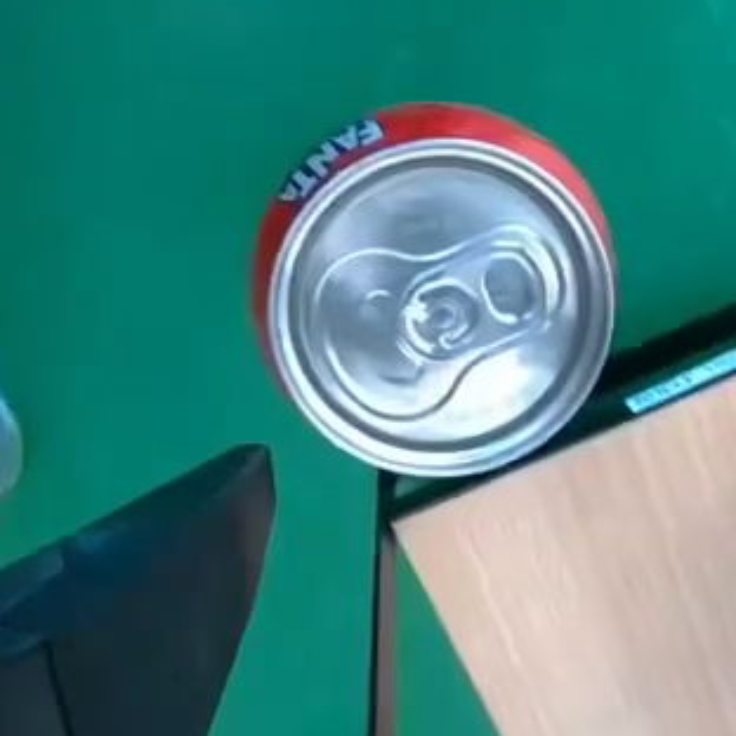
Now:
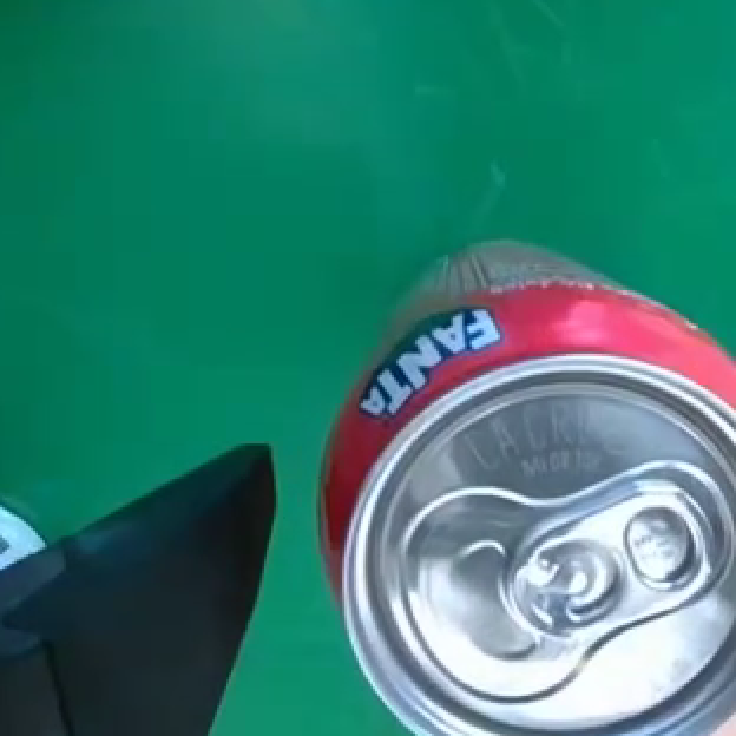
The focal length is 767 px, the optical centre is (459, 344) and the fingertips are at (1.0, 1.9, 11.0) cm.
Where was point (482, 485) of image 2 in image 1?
[374, 247]
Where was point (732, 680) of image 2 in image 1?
[566, 392]
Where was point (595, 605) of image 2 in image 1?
[462, 336]
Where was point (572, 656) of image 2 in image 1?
[447, 379]
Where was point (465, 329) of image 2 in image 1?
[358, 133]
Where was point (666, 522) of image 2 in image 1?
[512, 269]
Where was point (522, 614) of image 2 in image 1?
[408, 345]
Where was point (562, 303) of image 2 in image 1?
[433, 112]
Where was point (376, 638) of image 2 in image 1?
[299, 371]
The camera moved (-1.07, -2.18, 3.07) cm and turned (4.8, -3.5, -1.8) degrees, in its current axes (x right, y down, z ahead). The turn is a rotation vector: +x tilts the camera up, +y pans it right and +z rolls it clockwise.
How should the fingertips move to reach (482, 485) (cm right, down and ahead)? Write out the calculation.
In image 1: (374, 247)
Lens distortion: small
With the camera's turn undone = (374, 247) rotated by (-4.8, 3.5, 1.8) degrees = (424, 310)
Disparity in y = 310 - 485 = -175 px
Pixels from centre = 310 - 344 = -34 px
Depth = (focal length × move down - pixels from centre × move ahead) / disparity = (767 × (-2.18) - (-34) × 3.07) / (-175) = (-1672.06 - (-104.38)) / (-175) = -1567.68 / (-175) = 9.0 cm
Right of the camera = (x - centre x) × depth / focal length = (482 - 459) × 9.0 / 767 = 0.3 cm
Down from the camera = (y - centre y) × depth / focal length = (485 - 344) × 9.0 / 767 = 1.7 cm
Offset = (right, down, depth) - fingertips = (0.3, 1.7, 9.0) - (1.0, 1.9, 11.0) = (-0.7, -0.2, -2.0) cm
Is that point where the fingertips would close? yes
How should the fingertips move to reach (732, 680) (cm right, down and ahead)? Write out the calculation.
In image 1: (566, 392)
Lens distortion: small
With the camera's turn undone = (566, 392) rotated by (-4.8, 3.5, 1.8) degrees = (613, 462)
Disparity in y = 462 - 680 = -218 px
Pixels from centre = 462 - 344 = 118 px
Depth = (focal length × move down - pixels from centre × move ahead) / disparity = (767 × (-2.18) - 118 × 3.07) / (-218) = (-1672.06 - 362.26) / (-218) = -2034.32 / (-218) = 9.3 cm
Right of the camera = (x - centre x) × depth / focal length = (732 - 459) × 9.3 / 767 = 3.3 cm
Down from the camera = (y - centre y) × depth / focal length = (680 - 344) × 9.3 / 767 = 4.1 cm
Offset = (right, down, depth) - fingertips = (3.3, 4.1, 9.3) - (1.0, 1.9, 11.0) = (2.3, 2.2, -1.7) cm
Is that point where the fingertips would close? maybe
